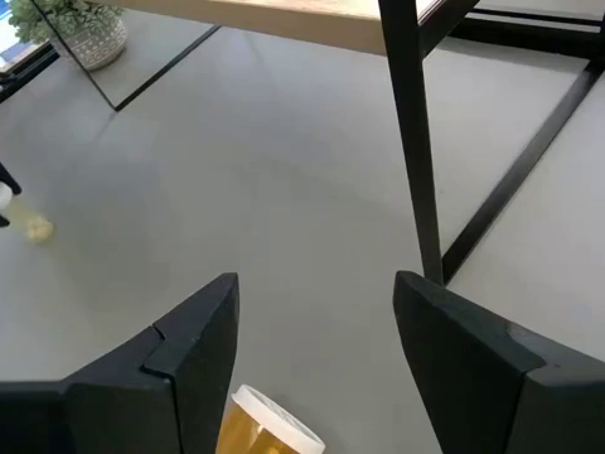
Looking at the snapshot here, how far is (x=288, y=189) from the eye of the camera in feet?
1.000

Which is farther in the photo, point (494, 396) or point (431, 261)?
point (431, 261)

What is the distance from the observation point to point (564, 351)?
6.9 centimetres

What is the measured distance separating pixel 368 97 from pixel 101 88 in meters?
0.356

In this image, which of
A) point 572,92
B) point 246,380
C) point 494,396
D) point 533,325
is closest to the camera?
point 494,396

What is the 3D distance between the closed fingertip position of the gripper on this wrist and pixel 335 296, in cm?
13.5

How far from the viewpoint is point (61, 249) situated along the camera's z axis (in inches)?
13.64

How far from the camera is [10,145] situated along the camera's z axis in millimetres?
497

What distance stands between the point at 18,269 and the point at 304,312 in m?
0.271

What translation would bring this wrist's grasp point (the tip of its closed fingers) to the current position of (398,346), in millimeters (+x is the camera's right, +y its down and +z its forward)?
(43, 43, 105)

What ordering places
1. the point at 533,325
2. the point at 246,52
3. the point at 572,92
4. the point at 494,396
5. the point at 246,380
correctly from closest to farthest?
the point at 494,396, the point at 533,325, the point at 246,380, the point at 572,92, the point at 246,52

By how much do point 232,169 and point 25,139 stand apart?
0.331 meters

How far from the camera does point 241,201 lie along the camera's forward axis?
1.024ft

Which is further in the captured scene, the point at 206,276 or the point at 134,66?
the point at 134,66

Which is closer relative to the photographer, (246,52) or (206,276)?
(206,276)

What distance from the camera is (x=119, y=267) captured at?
311 mm

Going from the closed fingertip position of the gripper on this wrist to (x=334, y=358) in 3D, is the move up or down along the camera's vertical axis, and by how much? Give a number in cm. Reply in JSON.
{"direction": "down", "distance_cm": 5.2}

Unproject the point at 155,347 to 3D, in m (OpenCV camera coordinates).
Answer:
(-0.024, 0.019, 0.066)

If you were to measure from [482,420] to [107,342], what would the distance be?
26.0 cm

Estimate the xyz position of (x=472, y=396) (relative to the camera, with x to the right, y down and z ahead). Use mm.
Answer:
(31, 31, 76)

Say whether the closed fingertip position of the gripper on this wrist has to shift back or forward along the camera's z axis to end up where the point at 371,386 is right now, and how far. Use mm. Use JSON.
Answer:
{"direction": "forward", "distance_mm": 97}

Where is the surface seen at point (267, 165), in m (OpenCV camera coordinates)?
(-0.028, -0.048, 0.326)

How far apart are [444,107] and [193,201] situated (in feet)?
0.667

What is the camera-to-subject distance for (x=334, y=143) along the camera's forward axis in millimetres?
319

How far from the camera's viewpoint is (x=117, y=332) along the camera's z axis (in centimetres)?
27.5

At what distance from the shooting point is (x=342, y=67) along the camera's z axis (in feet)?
1.224

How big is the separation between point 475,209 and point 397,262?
5.6 centimetres
